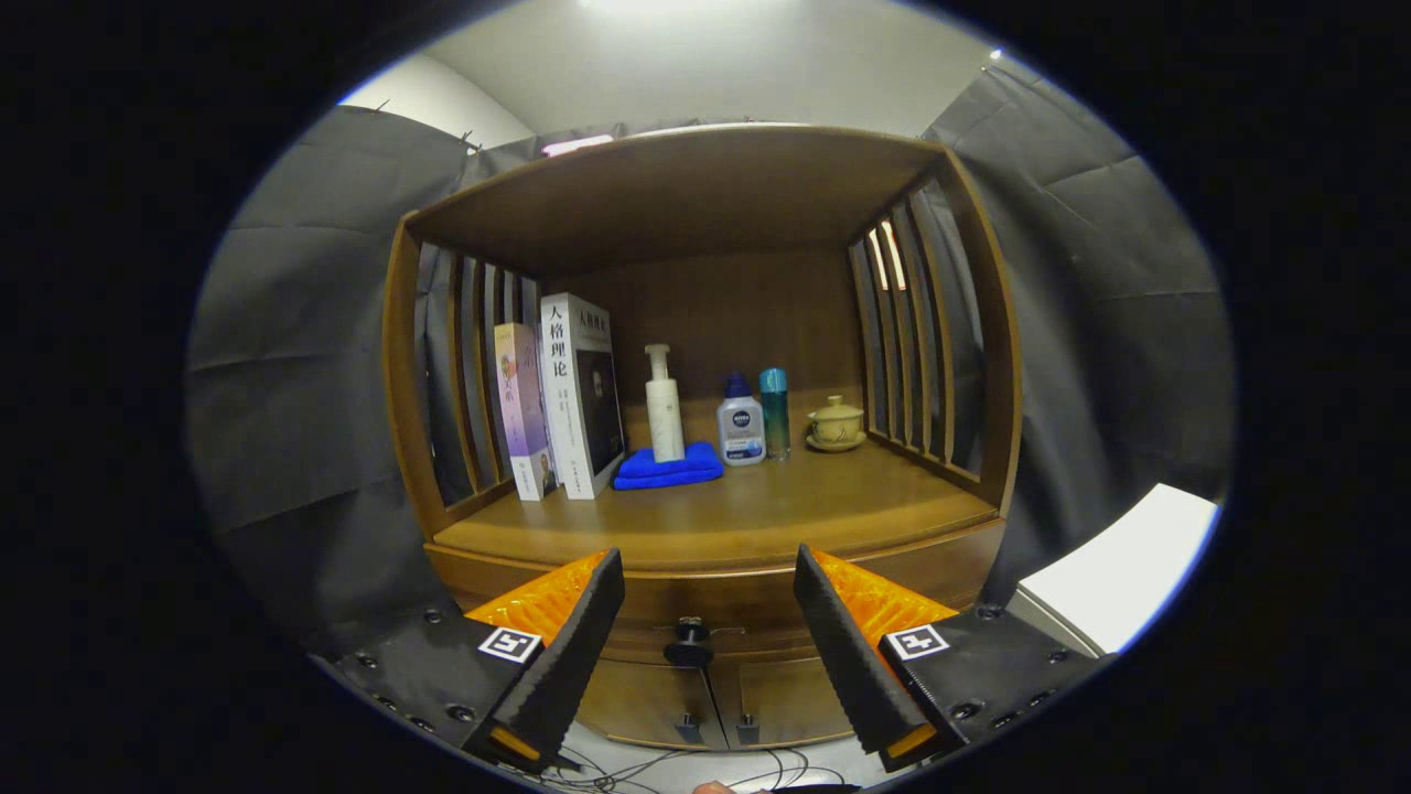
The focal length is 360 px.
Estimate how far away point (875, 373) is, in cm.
51.3
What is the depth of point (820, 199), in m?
0.34
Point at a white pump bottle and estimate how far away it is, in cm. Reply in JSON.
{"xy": [664, 406], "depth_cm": 47.3}
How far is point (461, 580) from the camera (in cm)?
25.3
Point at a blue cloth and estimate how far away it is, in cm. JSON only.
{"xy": [698, 467], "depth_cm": 42.7}
